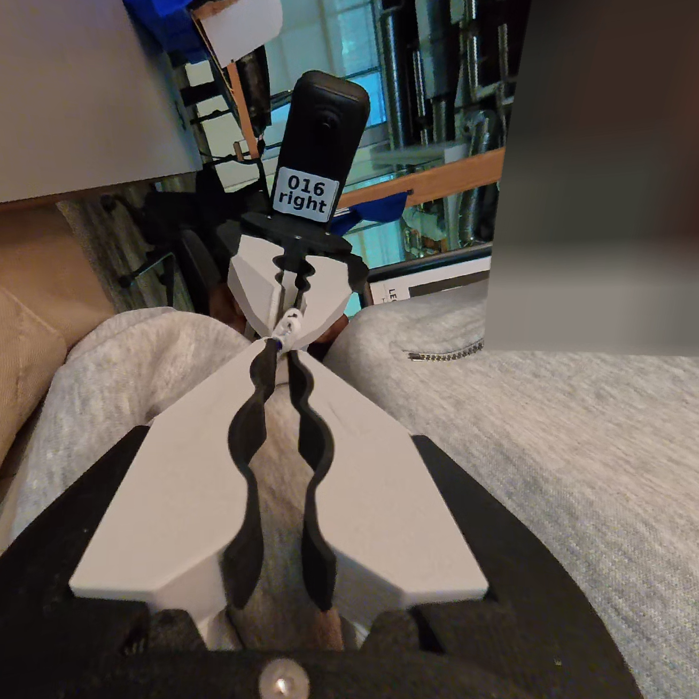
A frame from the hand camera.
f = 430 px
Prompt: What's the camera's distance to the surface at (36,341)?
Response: ~5.5 inches

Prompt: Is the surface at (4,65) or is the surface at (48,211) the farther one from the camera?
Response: The surface at (48,211)

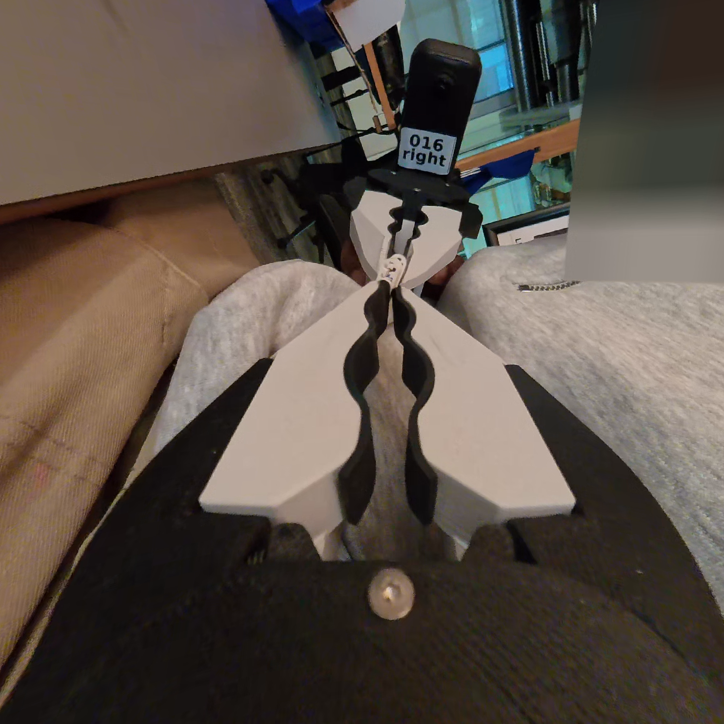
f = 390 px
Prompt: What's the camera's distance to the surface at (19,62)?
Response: ~4.4 inches

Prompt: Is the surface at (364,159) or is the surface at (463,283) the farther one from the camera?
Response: The surface at (364,159)

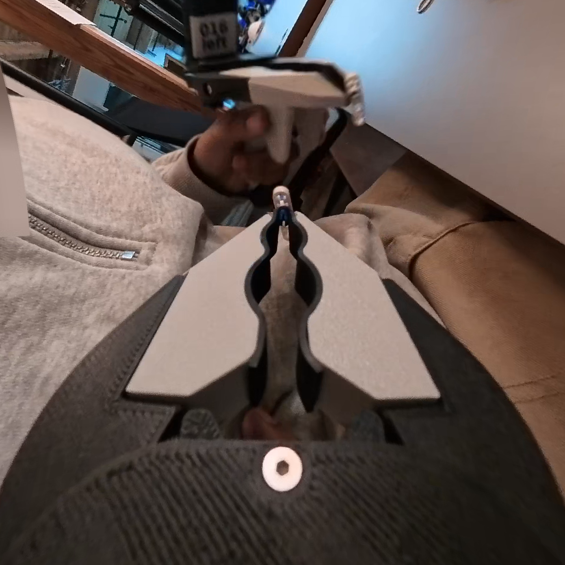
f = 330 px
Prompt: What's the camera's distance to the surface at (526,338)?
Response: ~5.7 inches

